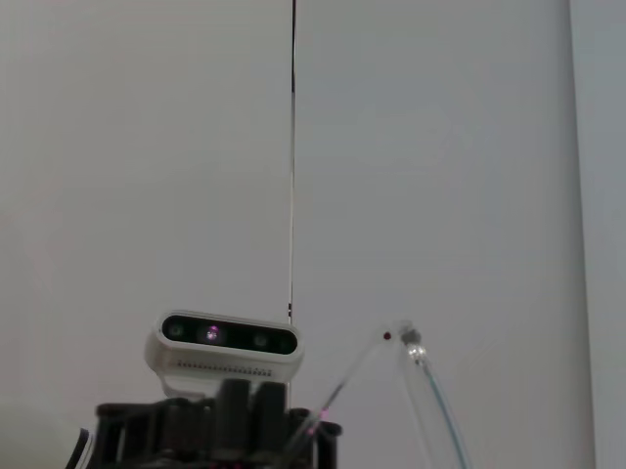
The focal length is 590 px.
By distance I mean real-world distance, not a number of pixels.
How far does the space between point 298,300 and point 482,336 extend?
0.248 m

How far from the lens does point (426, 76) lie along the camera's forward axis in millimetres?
781

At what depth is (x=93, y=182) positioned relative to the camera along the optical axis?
0.759 meters

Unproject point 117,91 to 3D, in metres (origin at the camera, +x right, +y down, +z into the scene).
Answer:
(-0.259, -0.186, 0.766)

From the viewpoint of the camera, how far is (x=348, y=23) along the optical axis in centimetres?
77.3

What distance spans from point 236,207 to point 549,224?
1.362ft

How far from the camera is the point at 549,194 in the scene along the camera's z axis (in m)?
0.793

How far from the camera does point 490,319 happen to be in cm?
78.8

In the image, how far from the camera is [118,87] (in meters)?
0.766

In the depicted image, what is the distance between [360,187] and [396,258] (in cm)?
10.6

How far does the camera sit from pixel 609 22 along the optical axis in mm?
683

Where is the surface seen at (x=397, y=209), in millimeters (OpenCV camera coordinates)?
(104, -35, 786)

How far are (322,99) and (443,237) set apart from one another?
0.244 m

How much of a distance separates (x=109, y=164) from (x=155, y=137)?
0.068 metres

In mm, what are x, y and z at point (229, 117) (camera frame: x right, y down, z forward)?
(-118, -154, 773)

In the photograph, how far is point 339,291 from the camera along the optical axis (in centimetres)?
77.6

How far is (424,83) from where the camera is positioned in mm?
781

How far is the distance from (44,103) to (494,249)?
2.012ft
